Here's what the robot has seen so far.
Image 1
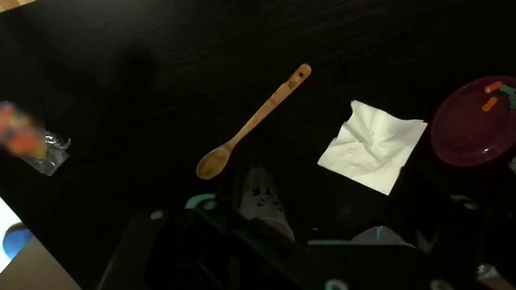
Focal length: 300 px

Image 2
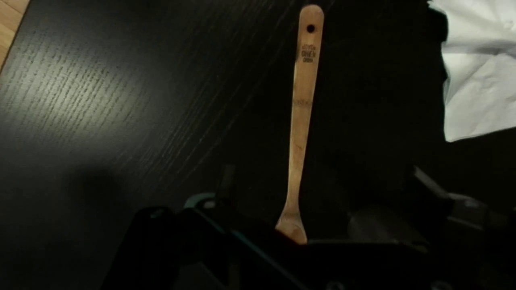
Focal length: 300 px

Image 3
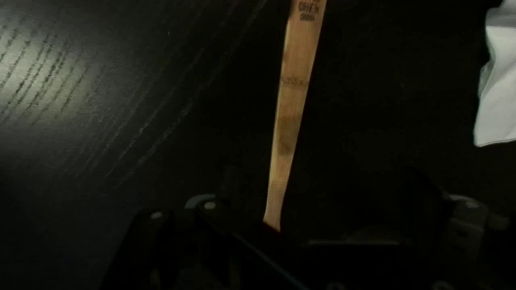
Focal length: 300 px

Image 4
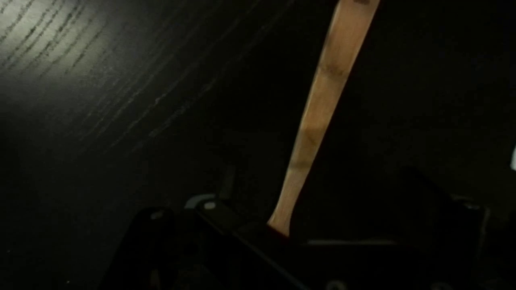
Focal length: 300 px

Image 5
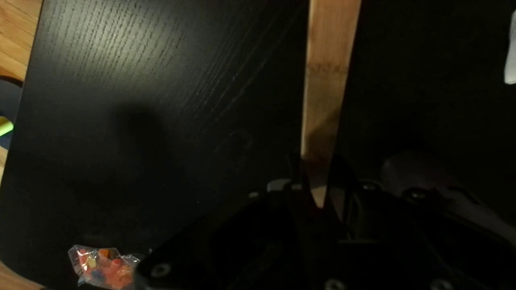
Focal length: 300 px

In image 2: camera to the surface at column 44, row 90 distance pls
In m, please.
0.286 m, roughly.

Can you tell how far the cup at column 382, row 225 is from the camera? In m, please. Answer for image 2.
Depth: 0.294 m.

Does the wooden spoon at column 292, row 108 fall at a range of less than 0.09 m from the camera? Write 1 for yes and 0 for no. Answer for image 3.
0

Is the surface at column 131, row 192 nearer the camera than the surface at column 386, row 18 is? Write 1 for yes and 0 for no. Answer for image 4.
0

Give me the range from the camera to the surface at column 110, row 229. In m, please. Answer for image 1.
About 0.672 m.

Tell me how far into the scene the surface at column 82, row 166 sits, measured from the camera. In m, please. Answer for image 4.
Close to 0.204 m.

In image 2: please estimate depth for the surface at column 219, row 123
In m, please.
Roughly 0.303 m.

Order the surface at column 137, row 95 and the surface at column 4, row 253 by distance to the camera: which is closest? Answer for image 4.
Pretty sure it's the surface at column 137, row 95.

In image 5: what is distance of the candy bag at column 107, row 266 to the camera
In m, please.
It's 0.457 m away.

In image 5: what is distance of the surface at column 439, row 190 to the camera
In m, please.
Looks like 0.249 m.

